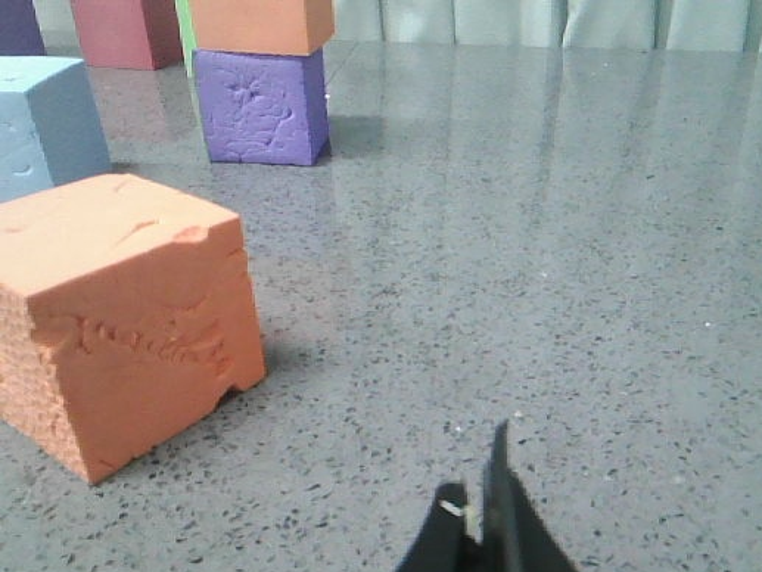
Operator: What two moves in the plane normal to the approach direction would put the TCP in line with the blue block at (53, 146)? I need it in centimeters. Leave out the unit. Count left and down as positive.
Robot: 19.8, -3.4
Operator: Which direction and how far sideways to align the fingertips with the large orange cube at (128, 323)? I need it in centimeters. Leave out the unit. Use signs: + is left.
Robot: 9.3
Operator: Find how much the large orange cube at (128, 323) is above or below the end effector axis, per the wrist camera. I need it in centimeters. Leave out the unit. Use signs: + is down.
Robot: -0.6
